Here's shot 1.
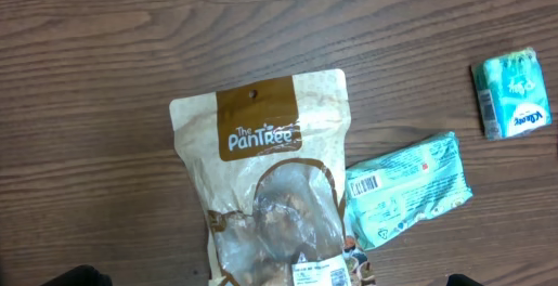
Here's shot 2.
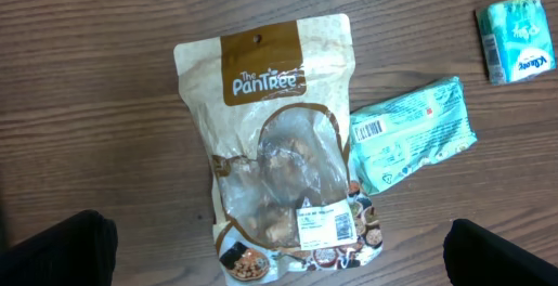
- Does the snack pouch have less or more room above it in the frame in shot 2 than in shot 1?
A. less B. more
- A
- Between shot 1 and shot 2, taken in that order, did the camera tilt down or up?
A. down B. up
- A
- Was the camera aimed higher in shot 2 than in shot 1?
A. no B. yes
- A
